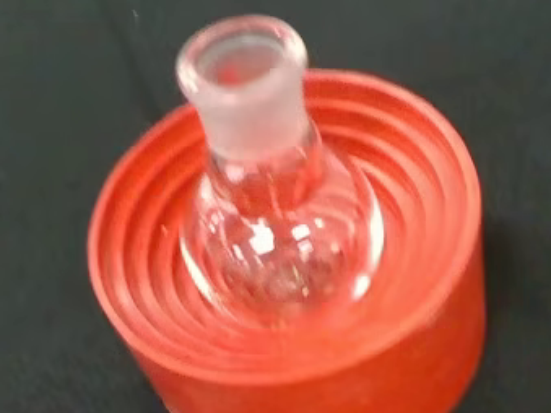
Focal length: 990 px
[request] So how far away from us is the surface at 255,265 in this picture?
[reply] 0.233 metres
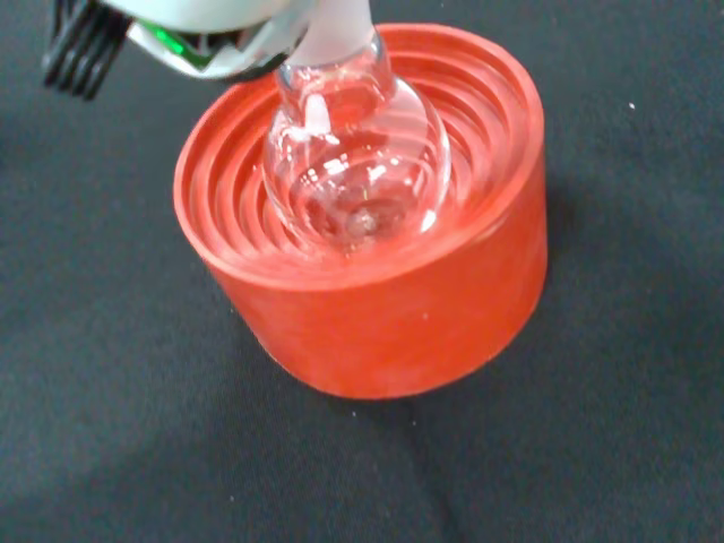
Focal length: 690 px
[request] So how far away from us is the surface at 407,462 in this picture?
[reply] 0.173 metres
